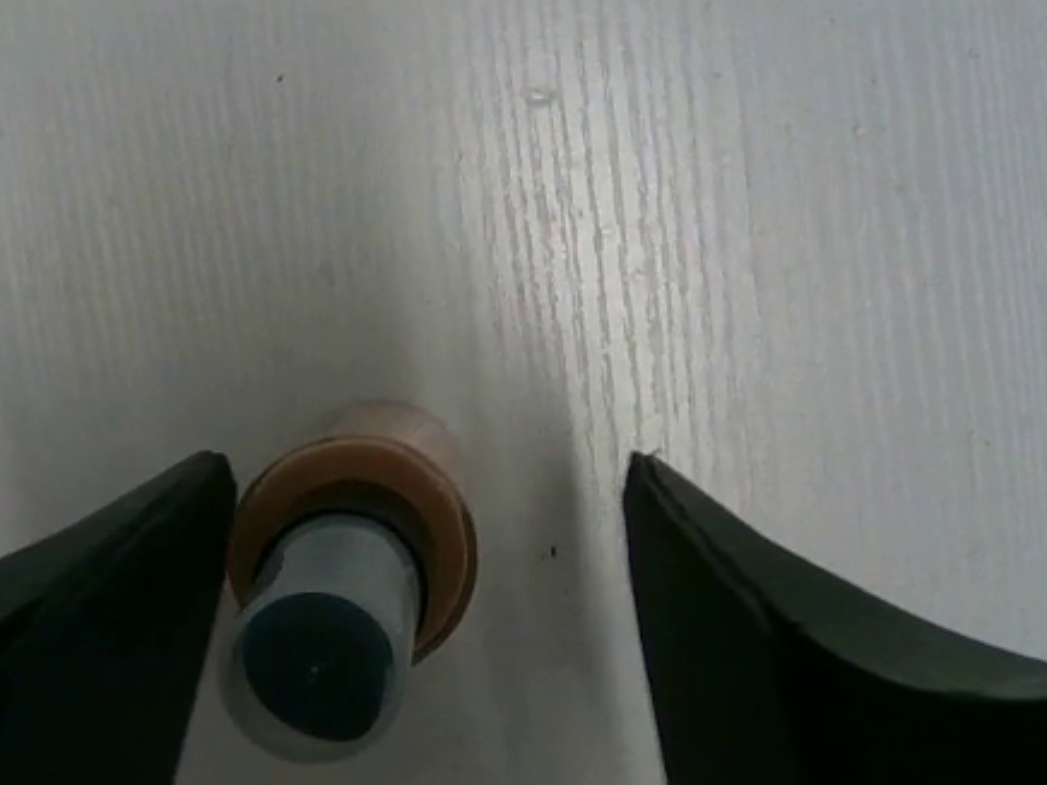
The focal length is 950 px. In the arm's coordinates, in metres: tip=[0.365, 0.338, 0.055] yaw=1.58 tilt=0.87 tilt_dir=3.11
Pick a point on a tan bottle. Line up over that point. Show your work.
Tan bottle: at (379, 504)
Where the gripper would land: (425, 477)
Offset right in the image ~ -0.006 m
Offset up in the image ~ -0.001 m
Image right, in the arm's axes = (cos(yaw), sin(yaw)) = (cos(1.58), sin(1.58)) = (-0.009, 1.000)
Image up, in the arm's axes = (-sin(yaw), cos(yaw)) = (-1.000, -0.009)
Move = offset right * image right + offset up * image up = -0.006 * (-0.009, 1.000) + (-0.001) * (-1.000, -0.009) = (0.001, -0.006) m
Target = tip + move = (0.365, 0.338) + (0.001, -0.006) = (0.366, 0.332) m
Distance to move = sqrt(0.001**2 + (-0.006)**2) = 0.006 m
Lined up before moving (within 0.02 m)? 0.006 < 0.02, so yes
